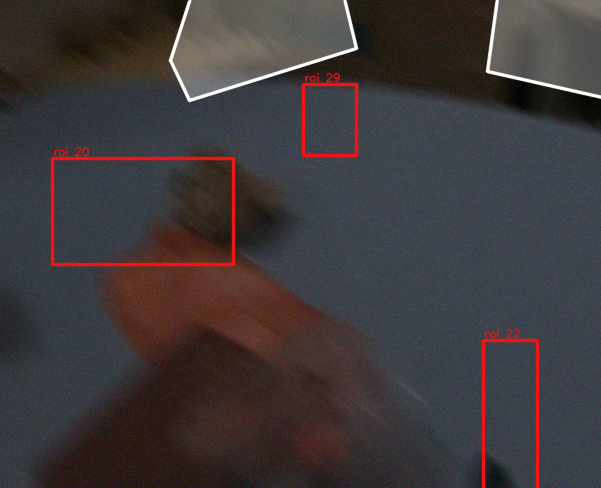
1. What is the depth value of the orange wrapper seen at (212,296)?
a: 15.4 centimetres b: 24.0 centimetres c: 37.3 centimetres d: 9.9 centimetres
b: 24.0 centimetres
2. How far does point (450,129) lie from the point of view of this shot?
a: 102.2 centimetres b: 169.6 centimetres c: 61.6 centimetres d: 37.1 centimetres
d: 37.1 centimetres
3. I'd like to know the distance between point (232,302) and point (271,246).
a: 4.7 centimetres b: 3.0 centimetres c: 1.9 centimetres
a: 4.7 centimetres
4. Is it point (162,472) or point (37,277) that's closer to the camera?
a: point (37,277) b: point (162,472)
b: point (162,472)
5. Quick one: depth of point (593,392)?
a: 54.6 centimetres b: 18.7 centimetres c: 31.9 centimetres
b: 18.7 centimetres
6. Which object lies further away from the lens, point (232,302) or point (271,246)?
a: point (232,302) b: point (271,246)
b: point (271,246)
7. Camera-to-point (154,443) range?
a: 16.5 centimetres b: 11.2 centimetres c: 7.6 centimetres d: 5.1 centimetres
a: 16.5 centimetres
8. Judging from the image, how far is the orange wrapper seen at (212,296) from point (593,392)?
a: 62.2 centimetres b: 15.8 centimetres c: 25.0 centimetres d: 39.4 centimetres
b: 15.8 centimetres
